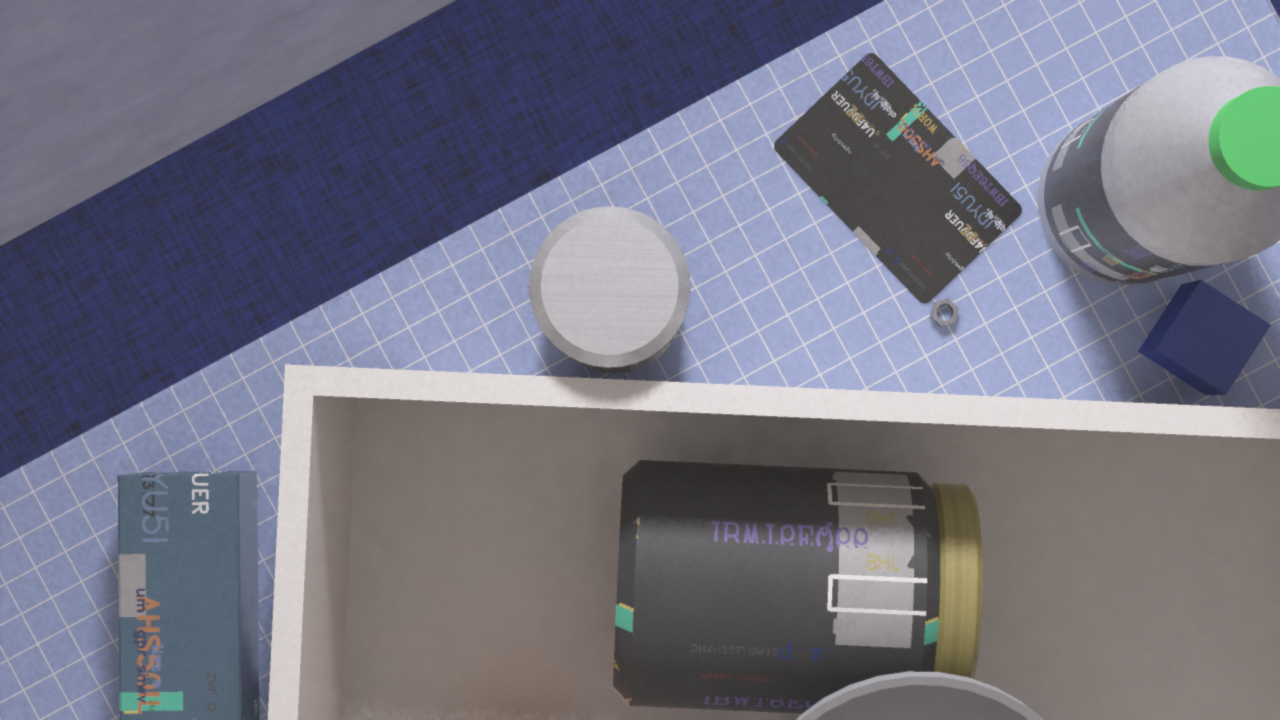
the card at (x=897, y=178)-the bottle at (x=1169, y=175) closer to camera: The bottle.
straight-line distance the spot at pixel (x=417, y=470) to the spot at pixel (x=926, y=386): 19.8 centimetres.
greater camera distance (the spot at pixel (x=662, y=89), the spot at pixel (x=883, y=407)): The spot at pixel (x=662, y=89).
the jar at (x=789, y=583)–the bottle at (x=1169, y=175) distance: 19.0 centimetres.
